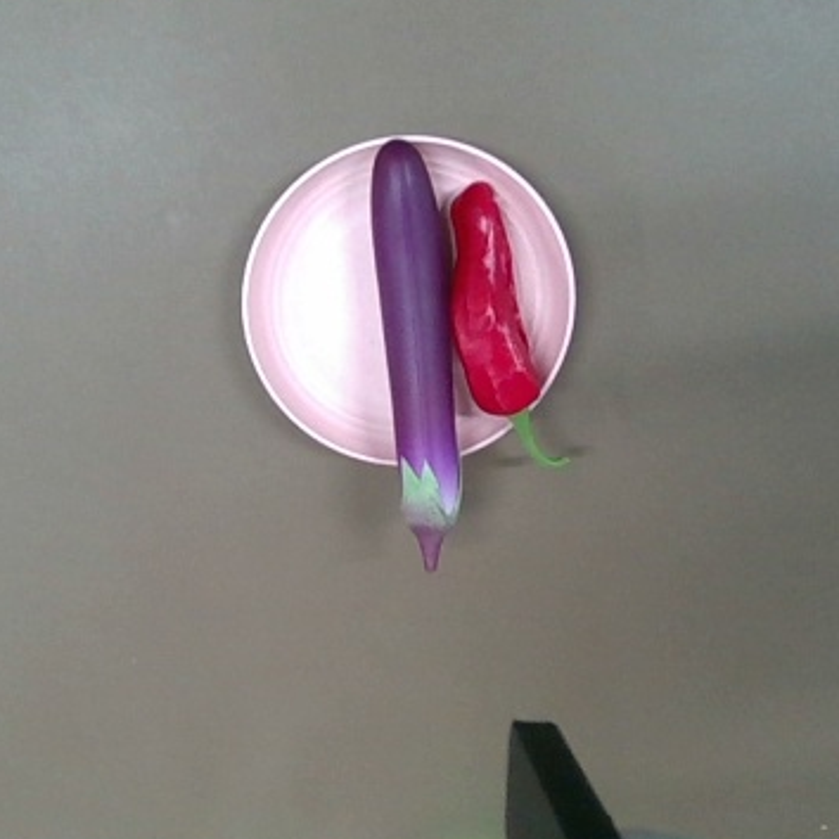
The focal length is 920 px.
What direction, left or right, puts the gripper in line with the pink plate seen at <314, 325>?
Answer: right
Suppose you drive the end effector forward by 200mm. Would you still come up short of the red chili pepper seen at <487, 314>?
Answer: yes
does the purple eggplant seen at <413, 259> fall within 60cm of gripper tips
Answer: yes
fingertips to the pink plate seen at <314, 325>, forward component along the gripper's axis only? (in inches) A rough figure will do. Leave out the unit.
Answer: 17
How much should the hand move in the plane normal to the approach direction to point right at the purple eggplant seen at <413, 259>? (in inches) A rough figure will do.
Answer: right 3; up 5
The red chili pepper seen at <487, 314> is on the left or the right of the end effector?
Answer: right
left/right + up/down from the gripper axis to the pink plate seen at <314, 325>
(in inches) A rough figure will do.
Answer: right 1; up 4
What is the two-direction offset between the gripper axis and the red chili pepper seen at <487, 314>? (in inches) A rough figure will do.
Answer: right 5; up 4
